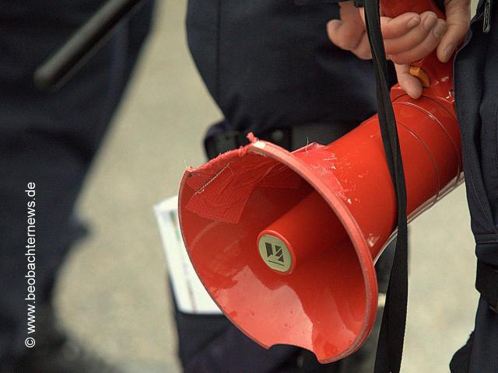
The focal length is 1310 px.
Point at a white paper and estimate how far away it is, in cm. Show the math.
Location: (181, 263)
Opposite edges: (161, 202), (198, 312)
Size in the image = sqrt((198 - 161)**2 + (312 - 202)**2) = 116 px
Actual size ~ 13.1 cm
Depth = focal length * actual size / size in the image = 1310 * 13.1 / 116 = 147.9 cm
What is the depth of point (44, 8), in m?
1.740
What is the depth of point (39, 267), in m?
1.789
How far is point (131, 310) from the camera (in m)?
1.966
